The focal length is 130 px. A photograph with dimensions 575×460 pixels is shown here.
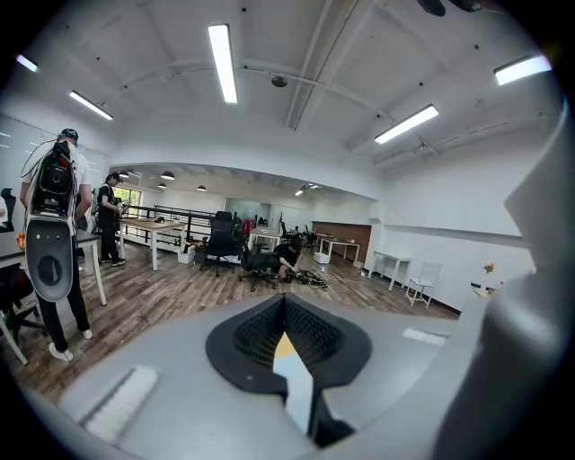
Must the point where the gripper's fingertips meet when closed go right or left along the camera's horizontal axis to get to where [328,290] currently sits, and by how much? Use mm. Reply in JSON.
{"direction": "right", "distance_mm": 844}

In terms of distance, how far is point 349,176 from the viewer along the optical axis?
3.257 meters

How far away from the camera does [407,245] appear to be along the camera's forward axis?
8.795 feet

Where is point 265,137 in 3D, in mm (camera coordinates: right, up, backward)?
(-434, 2139, -2862)

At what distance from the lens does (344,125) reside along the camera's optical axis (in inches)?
101.22

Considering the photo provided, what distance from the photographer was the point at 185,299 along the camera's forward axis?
138.4cm

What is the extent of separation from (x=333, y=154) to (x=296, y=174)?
119.4 centimetres

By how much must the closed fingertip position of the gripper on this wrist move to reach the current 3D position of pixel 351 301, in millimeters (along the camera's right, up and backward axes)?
(1169, -1243, -1923)

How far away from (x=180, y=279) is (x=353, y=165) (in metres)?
4.604

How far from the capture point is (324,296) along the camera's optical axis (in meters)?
2.127

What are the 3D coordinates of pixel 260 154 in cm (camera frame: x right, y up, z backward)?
(-54.4, 165.5, -287.7)

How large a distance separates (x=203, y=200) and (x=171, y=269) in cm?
381.2

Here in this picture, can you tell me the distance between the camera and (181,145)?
99.48 inches

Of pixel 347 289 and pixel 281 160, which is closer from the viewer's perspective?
pixel 347 289

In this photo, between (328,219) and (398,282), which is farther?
(328,219)

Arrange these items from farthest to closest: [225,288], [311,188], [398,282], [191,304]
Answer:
[311,188]
[398,282]
[225,288]
[191,304]

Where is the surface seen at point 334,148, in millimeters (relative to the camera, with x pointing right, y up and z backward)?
(1341, 2067, -3164)

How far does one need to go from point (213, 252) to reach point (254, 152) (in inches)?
91.73

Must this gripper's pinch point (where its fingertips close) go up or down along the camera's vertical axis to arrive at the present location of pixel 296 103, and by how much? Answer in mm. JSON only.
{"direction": "up", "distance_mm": 2561}

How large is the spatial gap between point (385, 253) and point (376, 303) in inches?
58.16

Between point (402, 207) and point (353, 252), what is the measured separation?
8.086ft

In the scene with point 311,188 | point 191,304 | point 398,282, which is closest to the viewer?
point 191,304

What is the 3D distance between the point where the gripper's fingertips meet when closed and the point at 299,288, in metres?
2.450

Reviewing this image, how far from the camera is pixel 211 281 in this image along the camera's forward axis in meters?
2.002

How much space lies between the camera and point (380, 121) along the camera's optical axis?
205.5 cm

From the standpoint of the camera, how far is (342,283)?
9.054ft

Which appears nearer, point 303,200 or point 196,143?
point 196,143
